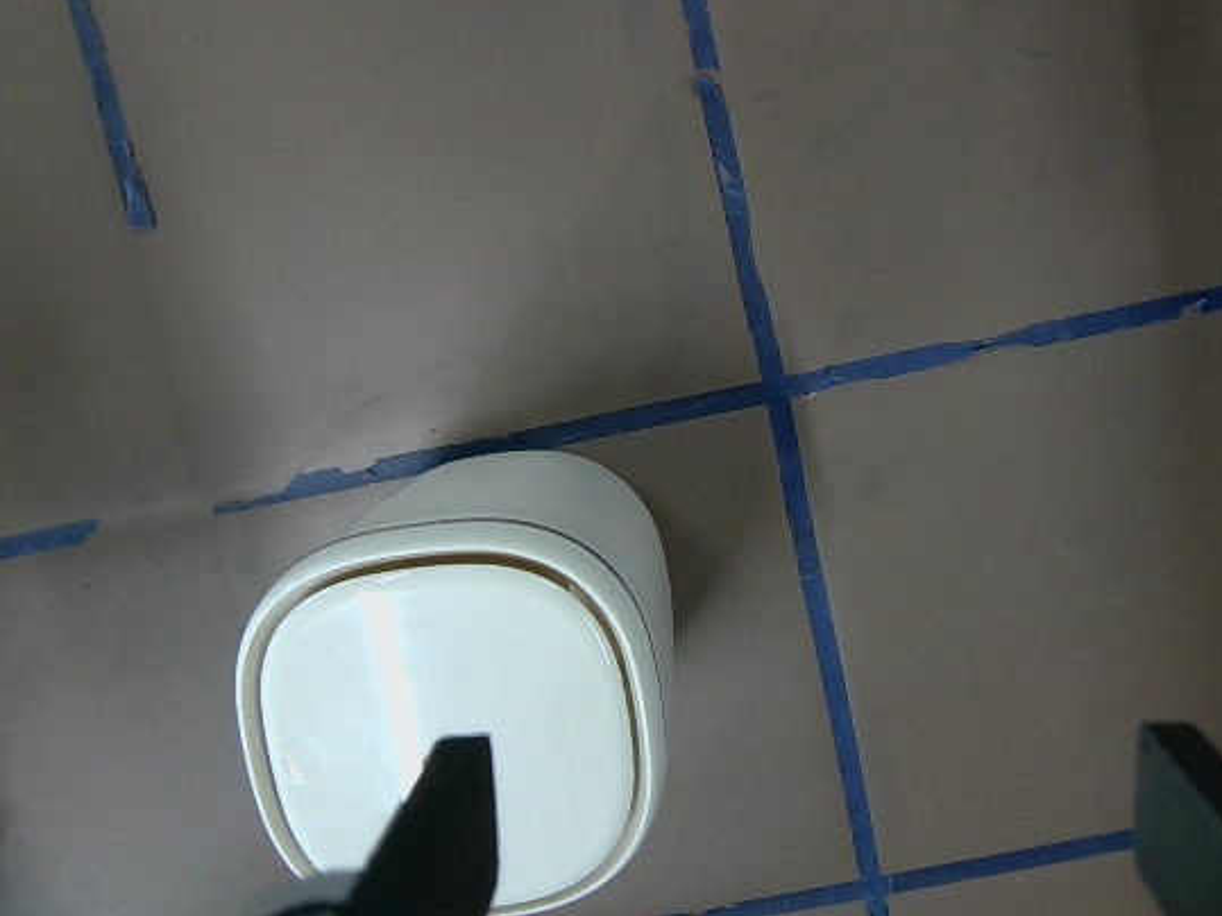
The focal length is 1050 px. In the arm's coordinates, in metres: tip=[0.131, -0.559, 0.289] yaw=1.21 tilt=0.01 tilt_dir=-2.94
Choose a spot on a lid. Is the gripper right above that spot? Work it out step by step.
Lid: at (391, 663)
Spot straight below the gripper: (764, 440)
Error right in the image ≈ -0.117 m
Error up in the image ≈ -0.043 m
Image right, in the arm's axes = (cos(yaw), sin(yaw)) = (cos(1.21), sin(1.21)) = (0.353, 0.936)
Image up, in the arm's axes = (-sin(yaw), cos(yaw)) = (-0.936, 0.353)
Move = error right × image right + error up × image up = -0.117 × (0.353, 0.936) + (-0.043) × (-0.936, 0.353) = (-0.001, -0.125) m
New position = tip + move = (0.131, -0.559) + (-0.001, -0.125) = (0.130, -0.684) m
Distance to move = √((-0.001)² + (-0.125)²) = 0.125 m
Lined up (within 0.02 m)? 0.125 ≥ 0.02, so no
